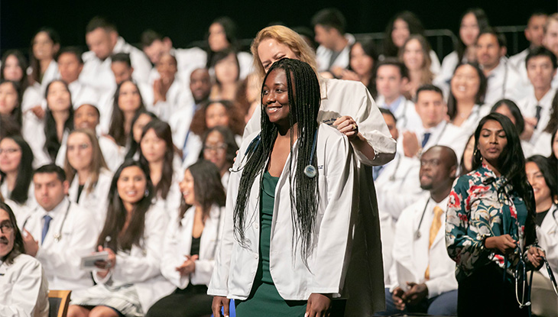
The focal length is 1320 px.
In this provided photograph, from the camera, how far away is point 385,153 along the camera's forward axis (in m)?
5.28

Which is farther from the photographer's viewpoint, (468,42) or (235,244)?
(468,42)

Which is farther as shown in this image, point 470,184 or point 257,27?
point 257,27

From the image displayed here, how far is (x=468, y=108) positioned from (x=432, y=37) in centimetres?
165

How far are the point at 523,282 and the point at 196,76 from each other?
8.83 m

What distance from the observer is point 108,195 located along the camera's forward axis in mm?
12391

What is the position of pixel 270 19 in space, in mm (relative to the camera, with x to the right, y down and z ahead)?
(-103, -1624, 15367)

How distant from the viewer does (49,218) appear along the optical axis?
1195cm

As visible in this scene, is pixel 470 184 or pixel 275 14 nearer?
pixel 470 184

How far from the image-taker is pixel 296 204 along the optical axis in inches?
179

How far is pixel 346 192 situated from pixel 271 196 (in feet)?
0.93

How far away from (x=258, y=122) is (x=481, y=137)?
2053 mm

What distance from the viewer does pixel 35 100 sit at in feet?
53.3

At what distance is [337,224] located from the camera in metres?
4.52

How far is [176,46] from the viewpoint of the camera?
16.5 meters

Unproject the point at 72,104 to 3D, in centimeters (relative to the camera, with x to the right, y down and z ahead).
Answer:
(-251, -66, 1603)

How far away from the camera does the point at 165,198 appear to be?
496 inches

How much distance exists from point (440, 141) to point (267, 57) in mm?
6303

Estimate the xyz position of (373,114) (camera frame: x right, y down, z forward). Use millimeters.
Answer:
(416, -195, 5793)

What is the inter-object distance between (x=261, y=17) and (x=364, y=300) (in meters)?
10.5

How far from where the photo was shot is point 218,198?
11.4m

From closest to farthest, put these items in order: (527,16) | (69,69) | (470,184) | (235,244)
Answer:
(235,244)
(470,184)
(527,16)
(69,69)

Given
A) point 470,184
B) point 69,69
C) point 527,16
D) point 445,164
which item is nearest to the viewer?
point 470,184
